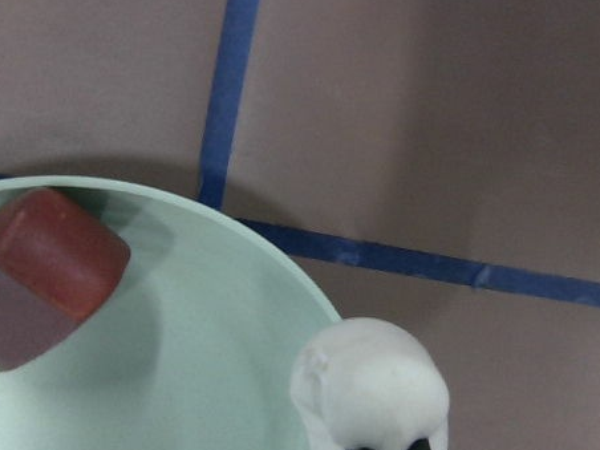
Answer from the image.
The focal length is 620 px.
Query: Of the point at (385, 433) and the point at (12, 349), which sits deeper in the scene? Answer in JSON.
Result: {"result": "point at (12, 349)"}
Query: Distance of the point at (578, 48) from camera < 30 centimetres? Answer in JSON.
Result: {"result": true}
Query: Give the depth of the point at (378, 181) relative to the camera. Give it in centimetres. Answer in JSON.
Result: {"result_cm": 21.7}
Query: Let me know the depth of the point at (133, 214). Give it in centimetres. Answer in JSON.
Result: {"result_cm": 19.7}
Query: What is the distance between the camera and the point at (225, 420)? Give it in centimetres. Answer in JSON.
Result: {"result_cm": 22.6}
